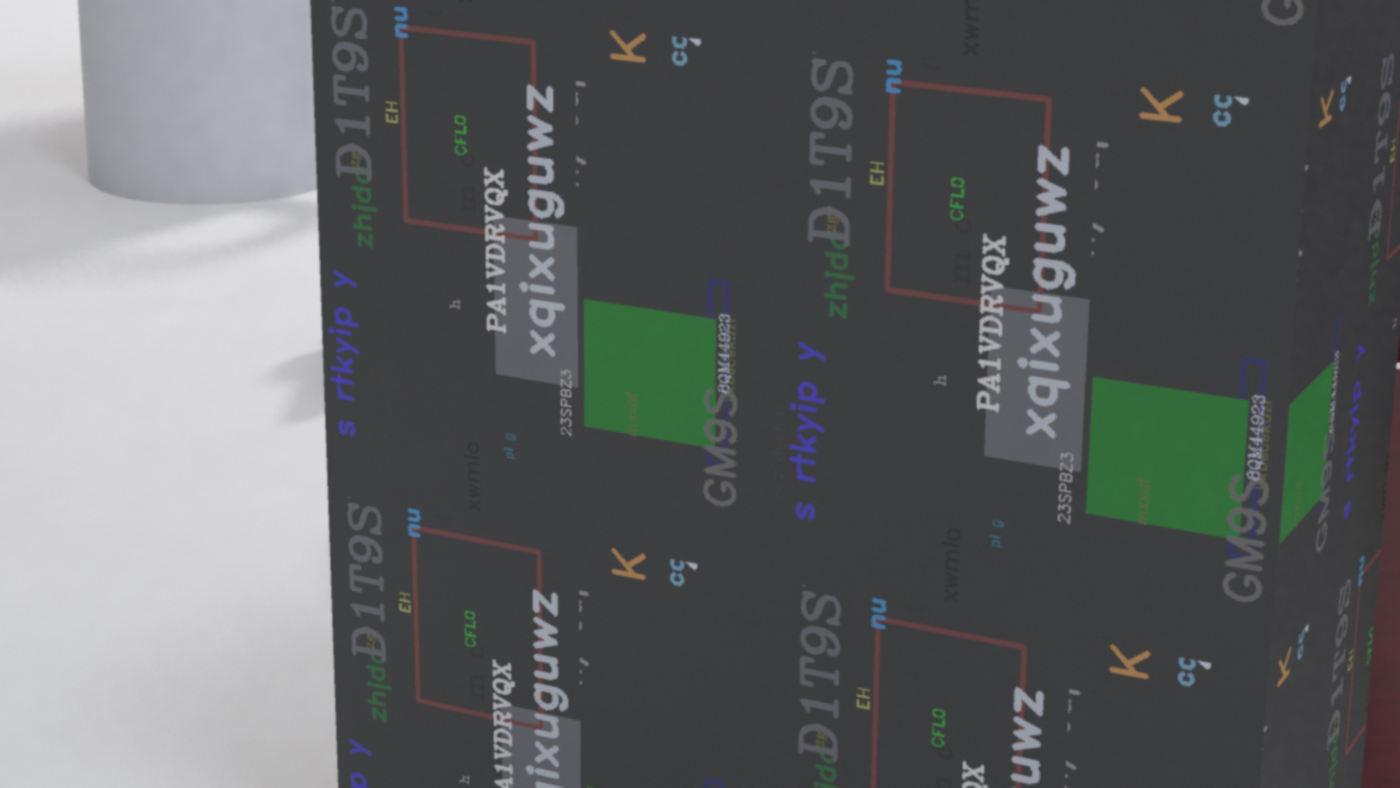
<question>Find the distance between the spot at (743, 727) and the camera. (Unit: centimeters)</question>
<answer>Around 44.8 cm.</answer>
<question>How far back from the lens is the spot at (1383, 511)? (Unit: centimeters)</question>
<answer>Around 45.7 cm.</answer>
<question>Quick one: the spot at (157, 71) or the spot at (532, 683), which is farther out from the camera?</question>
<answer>The spot at (157, 71).</answer>
